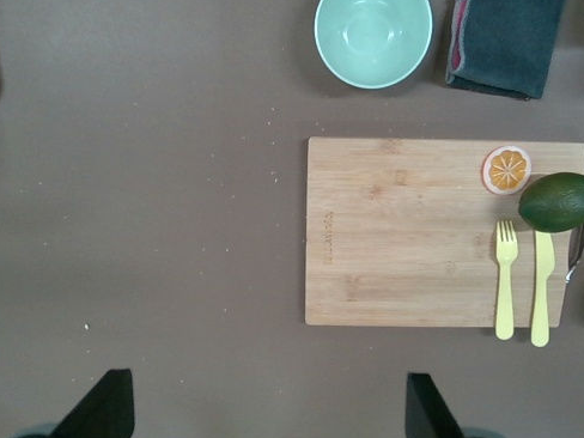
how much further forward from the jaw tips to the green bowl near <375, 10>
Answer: 36.2 cm.
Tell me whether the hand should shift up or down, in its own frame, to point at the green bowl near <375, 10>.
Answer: Up.
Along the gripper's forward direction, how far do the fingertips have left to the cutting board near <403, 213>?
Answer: 39.5 cm.
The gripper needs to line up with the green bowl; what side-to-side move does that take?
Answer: 9.0 cm right.
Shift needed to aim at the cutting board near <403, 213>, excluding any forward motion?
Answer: 13.3 cm right; 1.6 cm up.
